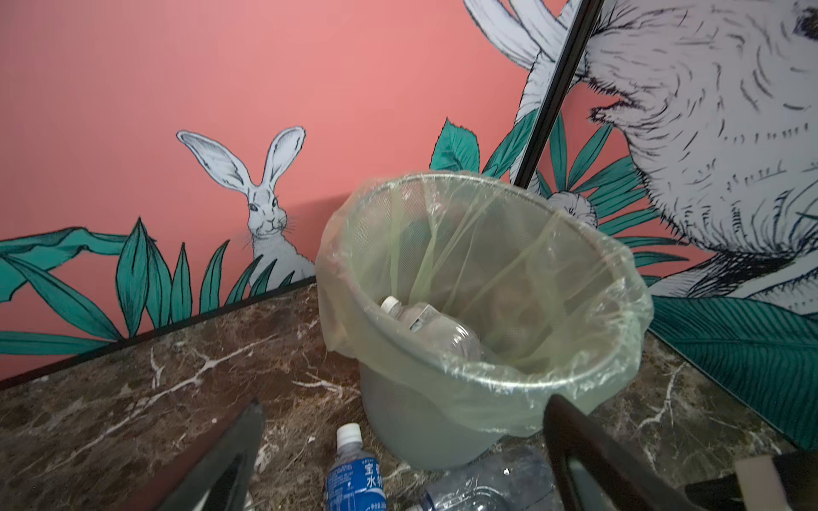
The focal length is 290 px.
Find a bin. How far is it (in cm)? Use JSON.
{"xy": [509, 377], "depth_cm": 17.9}
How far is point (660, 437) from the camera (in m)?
0.435
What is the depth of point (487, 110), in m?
0.633
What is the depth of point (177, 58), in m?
0.338
